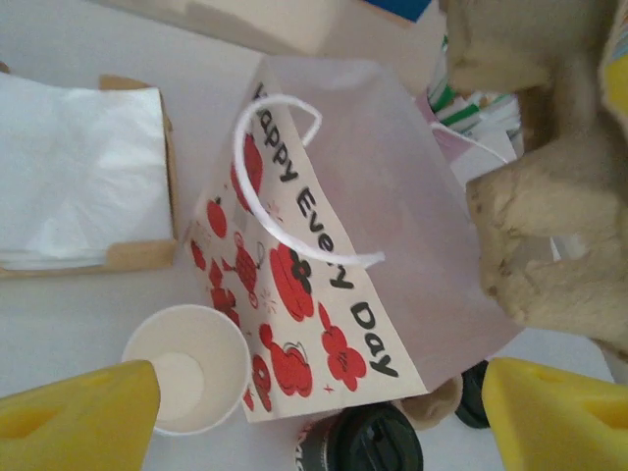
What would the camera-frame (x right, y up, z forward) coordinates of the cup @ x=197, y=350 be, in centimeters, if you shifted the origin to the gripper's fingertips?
(-10.8, -7.1, 25.8)
